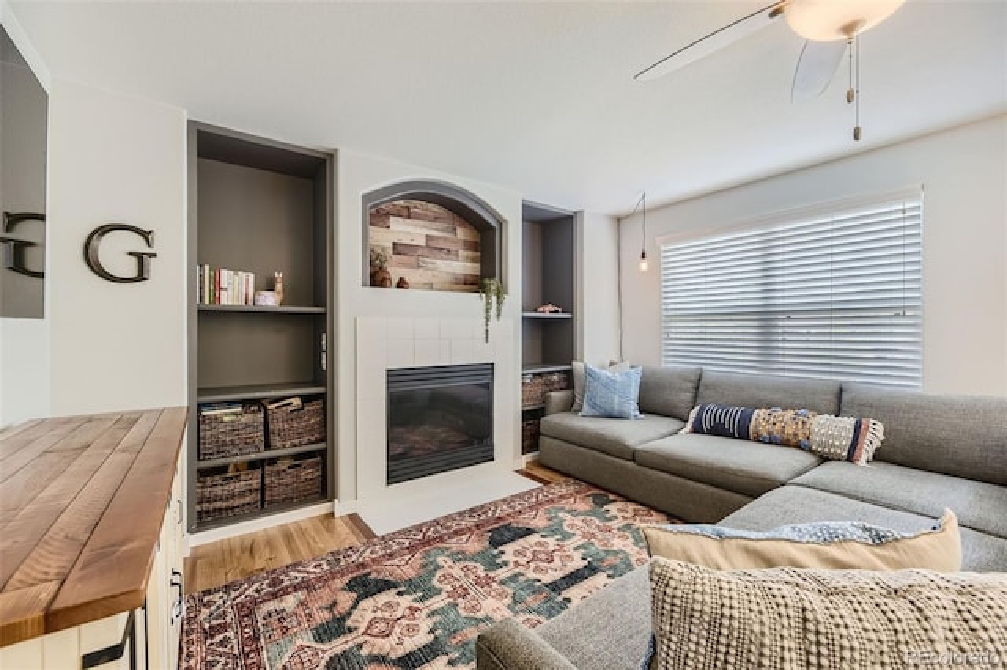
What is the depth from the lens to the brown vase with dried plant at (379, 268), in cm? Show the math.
Edges: (380, 249), (381, 287)
True size across the line of sight ≈ 29.4 cm
Apparent size = √((381 − 380)² + (287 − 249)²) = 38 px
Focal length ≈ 420 px
Depth = focal length × true size / apparent size = 420 × 29.4 / 38 = 324.9 cm
